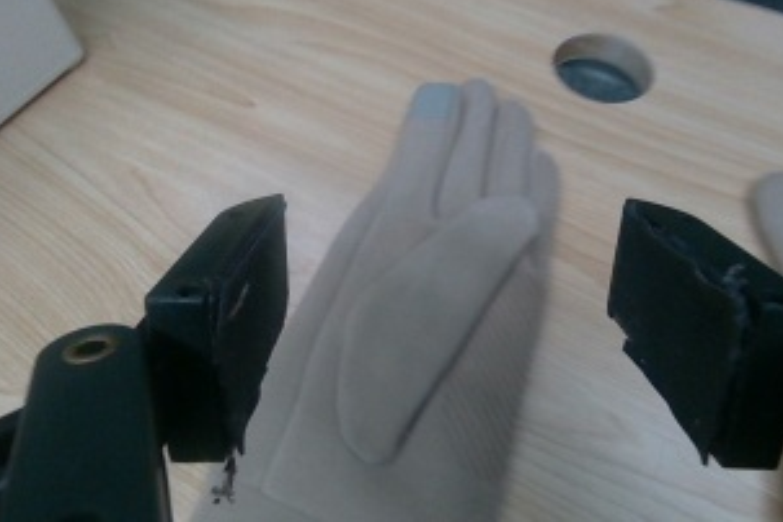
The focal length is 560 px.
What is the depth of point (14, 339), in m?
0.21
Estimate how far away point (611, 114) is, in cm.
26.6
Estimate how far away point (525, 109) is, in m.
0.27
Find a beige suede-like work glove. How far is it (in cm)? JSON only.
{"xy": [381, 427], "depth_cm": 18.1}
